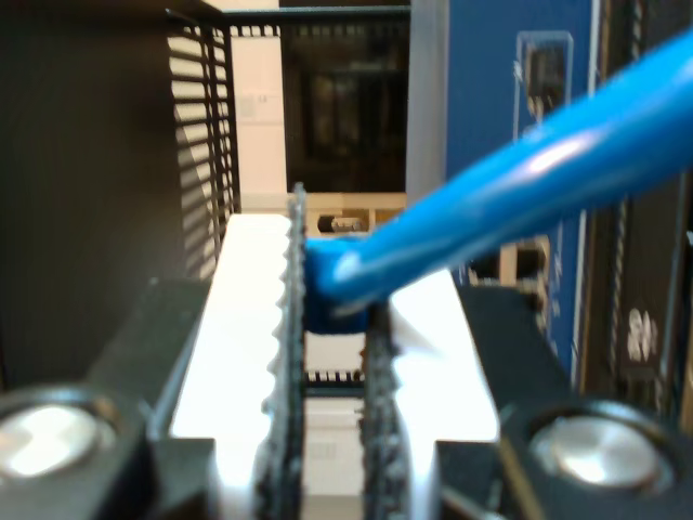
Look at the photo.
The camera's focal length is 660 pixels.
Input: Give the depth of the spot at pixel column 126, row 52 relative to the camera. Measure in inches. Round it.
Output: 14in
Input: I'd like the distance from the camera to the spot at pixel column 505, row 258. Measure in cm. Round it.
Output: 22cm
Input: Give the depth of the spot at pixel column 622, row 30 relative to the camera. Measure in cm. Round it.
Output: 19cm
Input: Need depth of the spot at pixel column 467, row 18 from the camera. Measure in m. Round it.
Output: 0.20m
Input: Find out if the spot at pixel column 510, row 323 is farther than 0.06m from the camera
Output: yes
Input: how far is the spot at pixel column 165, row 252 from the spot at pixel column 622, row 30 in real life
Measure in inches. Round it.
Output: 12in
